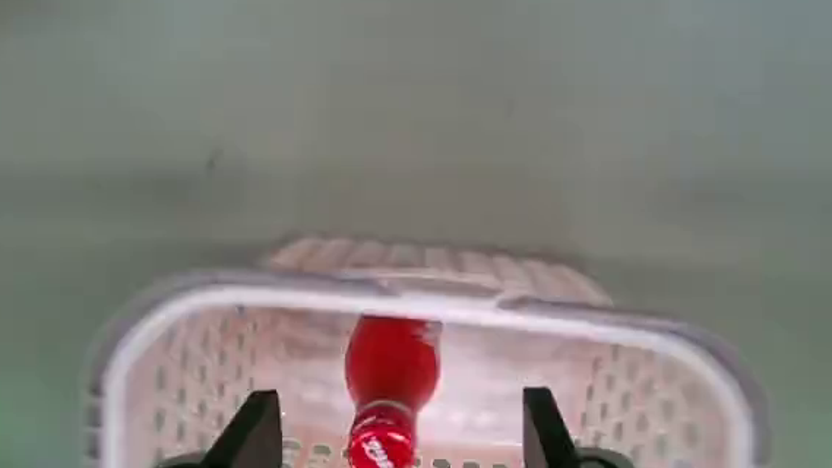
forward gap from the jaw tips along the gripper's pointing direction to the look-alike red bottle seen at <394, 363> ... 0.138 m
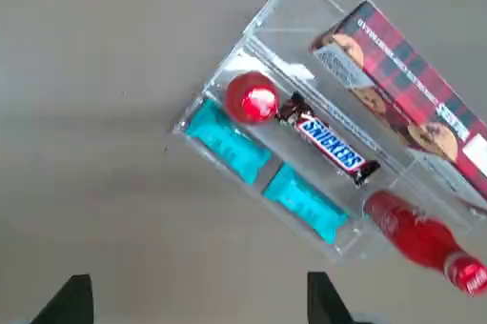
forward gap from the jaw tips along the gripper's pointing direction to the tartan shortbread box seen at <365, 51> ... 0.148 m
